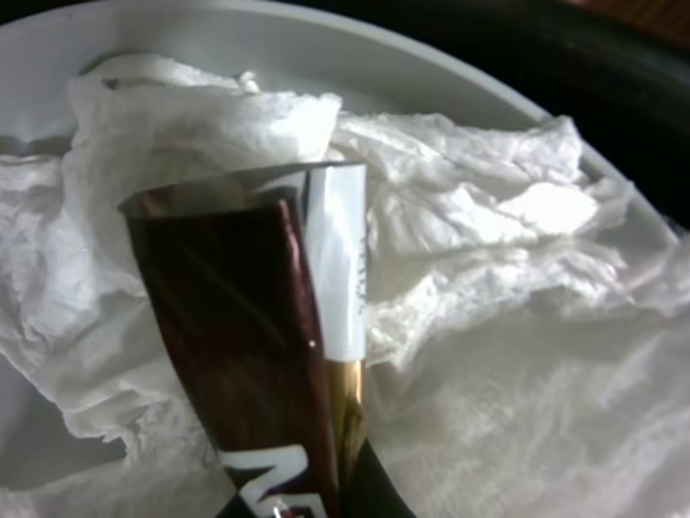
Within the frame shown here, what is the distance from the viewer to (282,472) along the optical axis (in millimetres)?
63

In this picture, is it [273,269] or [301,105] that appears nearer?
[273,269]

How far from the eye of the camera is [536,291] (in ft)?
0.304

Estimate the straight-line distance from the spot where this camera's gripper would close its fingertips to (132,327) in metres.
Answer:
0.045

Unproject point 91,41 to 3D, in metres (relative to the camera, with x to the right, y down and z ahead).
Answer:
(-0.050, -0.043, 0.089)

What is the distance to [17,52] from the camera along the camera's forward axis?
89 millimetres

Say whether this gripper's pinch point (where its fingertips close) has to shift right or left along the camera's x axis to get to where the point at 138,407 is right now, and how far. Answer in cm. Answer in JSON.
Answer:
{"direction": "left", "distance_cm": 4.1}

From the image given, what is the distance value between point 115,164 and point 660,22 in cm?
10.0

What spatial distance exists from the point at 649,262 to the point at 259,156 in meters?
0.076

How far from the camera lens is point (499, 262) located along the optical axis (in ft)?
0.295

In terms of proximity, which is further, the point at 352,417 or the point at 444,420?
the point at 444,420

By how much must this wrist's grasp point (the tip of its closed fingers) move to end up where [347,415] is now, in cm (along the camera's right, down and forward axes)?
(0.6, -1.1, -2.3)

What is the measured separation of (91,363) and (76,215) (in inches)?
1.31

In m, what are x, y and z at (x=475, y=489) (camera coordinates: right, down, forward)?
(0.025, 0.045, 0.092)

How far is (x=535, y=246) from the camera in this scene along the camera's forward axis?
0.299 ft

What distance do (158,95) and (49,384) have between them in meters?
0.068

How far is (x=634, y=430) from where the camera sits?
9.1 cm

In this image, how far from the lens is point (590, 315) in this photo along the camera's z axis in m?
0.093

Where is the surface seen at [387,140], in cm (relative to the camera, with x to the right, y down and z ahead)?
(0.8, -2.3, 8.9)

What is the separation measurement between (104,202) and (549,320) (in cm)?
9.2

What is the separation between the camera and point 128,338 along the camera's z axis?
0.100 metres

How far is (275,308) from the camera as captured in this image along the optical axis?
0.202ft

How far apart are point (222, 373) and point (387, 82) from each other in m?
0.061
